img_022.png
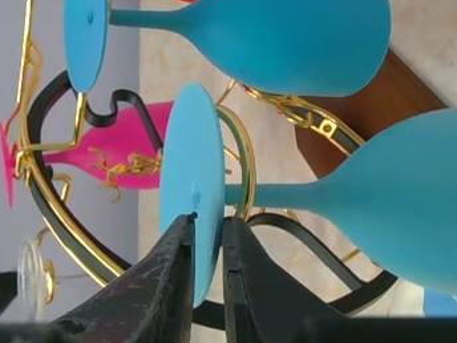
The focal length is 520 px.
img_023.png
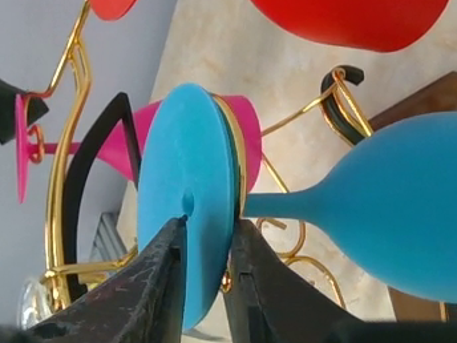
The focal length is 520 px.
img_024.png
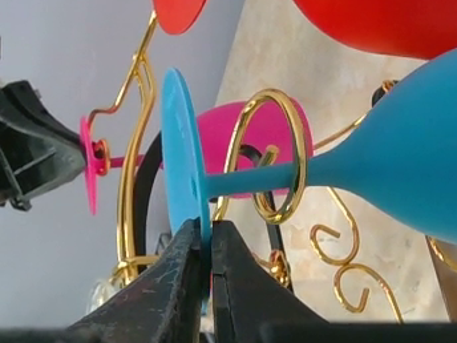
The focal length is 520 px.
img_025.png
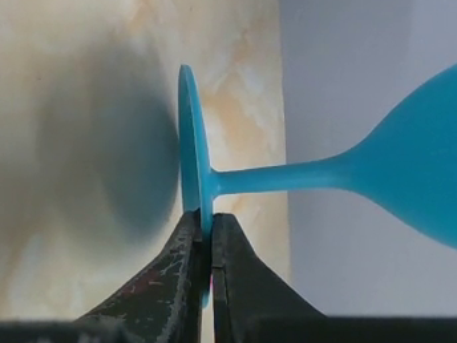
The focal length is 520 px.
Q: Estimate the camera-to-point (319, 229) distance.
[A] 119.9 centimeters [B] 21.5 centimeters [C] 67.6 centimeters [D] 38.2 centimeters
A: [D]
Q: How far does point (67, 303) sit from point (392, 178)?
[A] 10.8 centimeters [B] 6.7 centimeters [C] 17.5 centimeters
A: [A]
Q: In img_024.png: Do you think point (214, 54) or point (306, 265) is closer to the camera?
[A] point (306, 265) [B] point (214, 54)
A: [A]
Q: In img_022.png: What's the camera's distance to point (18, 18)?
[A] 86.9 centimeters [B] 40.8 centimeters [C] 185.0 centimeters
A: [A]
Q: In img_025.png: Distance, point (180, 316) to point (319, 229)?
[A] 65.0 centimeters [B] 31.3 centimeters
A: [B]
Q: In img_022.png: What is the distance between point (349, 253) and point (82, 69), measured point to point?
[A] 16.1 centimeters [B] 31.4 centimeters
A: [B]
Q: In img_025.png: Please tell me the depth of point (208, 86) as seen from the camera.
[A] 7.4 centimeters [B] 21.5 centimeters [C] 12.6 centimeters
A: [B]
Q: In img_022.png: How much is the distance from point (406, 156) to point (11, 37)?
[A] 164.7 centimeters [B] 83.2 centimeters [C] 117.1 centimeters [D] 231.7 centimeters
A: [B]
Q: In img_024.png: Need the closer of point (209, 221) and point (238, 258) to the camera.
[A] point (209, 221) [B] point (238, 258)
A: [B]
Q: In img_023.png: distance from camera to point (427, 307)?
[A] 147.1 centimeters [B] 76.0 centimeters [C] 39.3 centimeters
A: [C]
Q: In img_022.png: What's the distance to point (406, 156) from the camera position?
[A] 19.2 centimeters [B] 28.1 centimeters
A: [A]
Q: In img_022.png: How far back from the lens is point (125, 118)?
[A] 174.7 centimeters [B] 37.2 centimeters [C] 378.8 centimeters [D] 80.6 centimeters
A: [B]
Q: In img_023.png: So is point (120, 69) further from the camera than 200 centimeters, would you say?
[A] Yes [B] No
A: [B]
